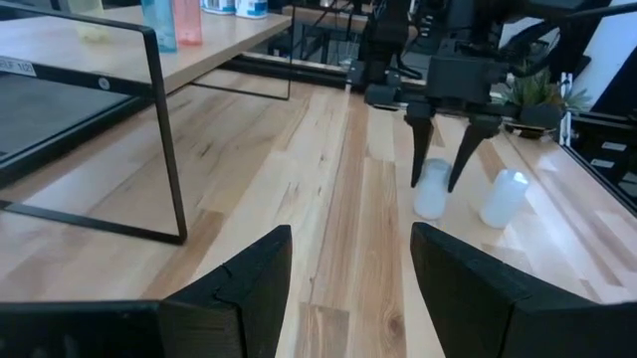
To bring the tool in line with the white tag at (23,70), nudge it left.
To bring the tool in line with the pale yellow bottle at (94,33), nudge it left.
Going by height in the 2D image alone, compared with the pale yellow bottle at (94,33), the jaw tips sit lower.
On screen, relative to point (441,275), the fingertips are higher.
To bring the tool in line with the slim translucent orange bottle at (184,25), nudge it left.
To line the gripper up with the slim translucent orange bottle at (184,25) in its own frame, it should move 137 mm to the left and 91 mm up.
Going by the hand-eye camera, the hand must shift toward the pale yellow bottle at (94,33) up.
